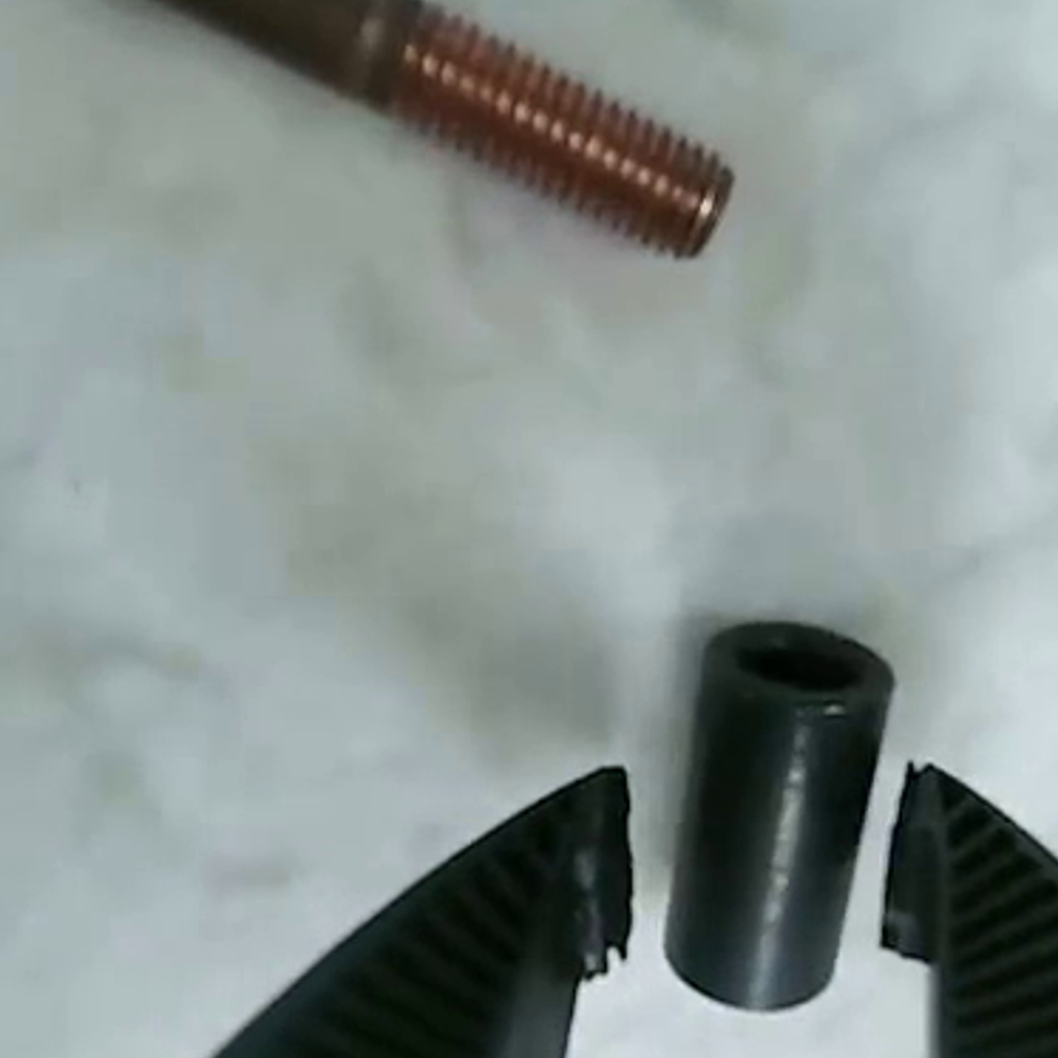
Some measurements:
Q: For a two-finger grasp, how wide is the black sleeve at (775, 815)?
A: 1.7 centimetres or so.
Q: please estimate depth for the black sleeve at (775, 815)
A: 12.1 centimetres.
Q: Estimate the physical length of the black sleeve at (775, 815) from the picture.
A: Estimated 3.9 centimetres.
